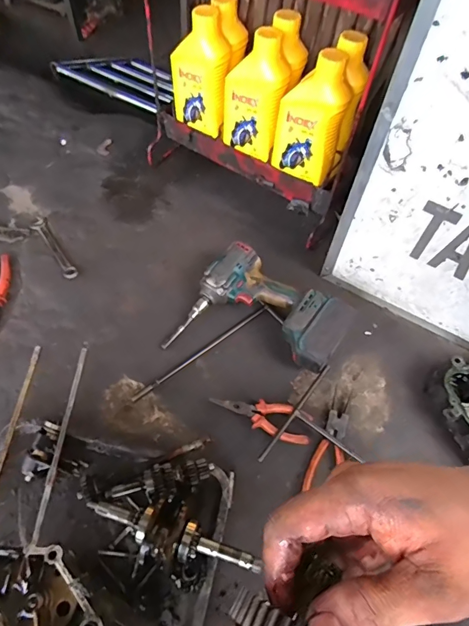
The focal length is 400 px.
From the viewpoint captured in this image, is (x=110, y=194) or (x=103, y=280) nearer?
(x=103, y=280)

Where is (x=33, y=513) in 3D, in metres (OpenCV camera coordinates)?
(-0.281, 0.281, 0.529)

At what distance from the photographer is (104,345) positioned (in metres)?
0.690

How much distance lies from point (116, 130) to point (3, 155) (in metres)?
0.267

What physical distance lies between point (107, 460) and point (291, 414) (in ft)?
0.934

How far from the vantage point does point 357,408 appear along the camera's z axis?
64.3cm

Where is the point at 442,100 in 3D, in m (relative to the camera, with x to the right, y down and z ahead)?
(0.233, -0.237, 0.487)

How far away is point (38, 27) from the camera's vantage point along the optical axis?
1564mm

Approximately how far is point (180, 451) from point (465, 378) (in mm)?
457

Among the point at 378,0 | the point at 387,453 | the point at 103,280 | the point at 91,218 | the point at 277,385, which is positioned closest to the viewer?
the point at 378,0

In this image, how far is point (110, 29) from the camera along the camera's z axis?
1.546m

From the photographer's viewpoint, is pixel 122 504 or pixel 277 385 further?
pixel 277 385

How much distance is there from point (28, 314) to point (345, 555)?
0.675 meters

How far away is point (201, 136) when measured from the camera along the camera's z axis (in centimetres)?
82.9

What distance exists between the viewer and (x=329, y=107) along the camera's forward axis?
653 mm

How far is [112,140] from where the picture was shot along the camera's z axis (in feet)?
3.148

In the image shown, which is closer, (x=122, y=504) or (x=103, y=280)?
(x=122, y=504)

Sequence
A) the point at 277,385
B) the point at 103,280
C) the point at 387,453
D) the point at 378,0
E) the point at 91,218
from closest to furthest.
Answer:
1. the point at 378,0
2. the point at 387,453
3. the point at 277,385
4. the point at 103,280
5. the point at 91,218

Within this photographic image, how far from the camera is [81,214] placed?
2.822ft

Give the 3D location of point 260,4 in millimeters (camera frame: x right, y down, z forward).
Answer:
(44, -540, 771)

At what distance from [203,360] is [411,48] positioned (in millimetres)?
485

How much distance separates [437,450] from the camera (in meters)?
0.594

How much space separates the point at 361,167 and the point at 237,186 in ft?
1.097
